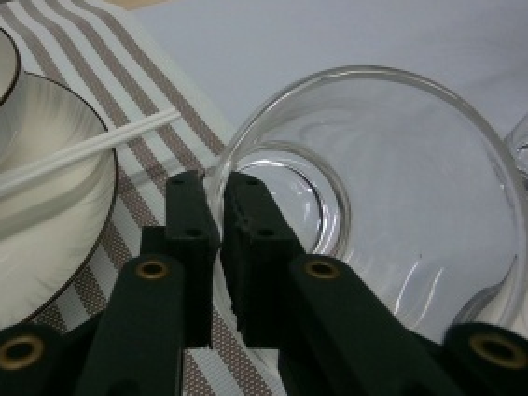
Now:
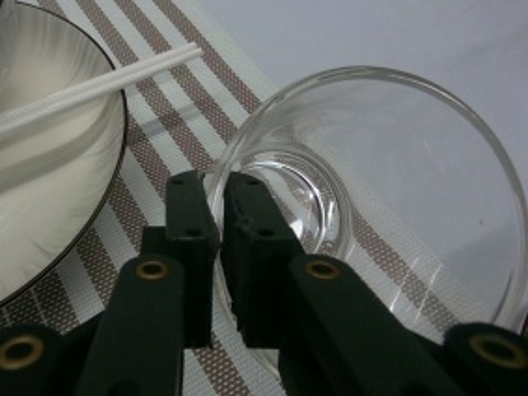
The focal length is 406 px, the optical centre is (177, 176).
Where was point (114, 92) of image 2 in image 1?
[107, 150]
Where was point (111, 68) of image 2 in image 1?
[104, 129]
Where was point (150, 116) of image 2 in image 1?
[137, 168]
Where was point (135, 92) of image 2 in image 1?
[125, 147]
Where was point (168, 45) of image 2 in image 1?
[156, 109]
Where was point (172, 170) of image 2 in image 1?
[156, 214]
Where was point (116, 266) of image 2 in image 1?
[108, 299]
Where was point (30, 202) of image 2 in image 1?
[34, 244]
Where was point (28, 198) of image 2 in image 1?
[33, 241]
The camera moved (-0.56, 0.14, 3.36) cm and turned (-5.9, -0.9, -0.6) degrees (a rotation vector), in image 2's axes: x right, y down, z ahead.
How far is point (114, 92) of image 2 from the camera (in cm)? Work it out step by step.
Same point in image 1: (107, 150)
Lens distortion: small
With the camera's turn undone = (107, 150) rotated by (5.9, 0.9, 0.6) degrees = (113, 107)
Parallax in y = 107 - 92 = 15 px
Pixels from centre = 107 - 176 = -69 px
Depth = (focal length · move down - pixels from centre · move ahead) / parallax = (406 · 0.14 - (-69) · 3.36) / 15 = (56.84 - (-231.84)) / 15 = 288.68 / 15 = 19.2 cm
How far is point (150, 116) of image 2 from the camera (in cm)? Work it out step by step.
Same point in image 1: (137, 168)
Lens distortion: small
With the camera's turn undone = (137, 168) rotated by (5.9, 0.9, 0.6) degrees = (143, 126)
Parallax in y = 126 - 116 = 10 px
Pixels from centre = 126 - 176 = -50 px
Depth = (focal length · move down - pixels from centre · move ahead) / parallax = (406 · 0.14 - (-50) · 3.36) / 10 = (56.84 - (-168)) / 10 = 224.84 / 10 = 22.5 cm
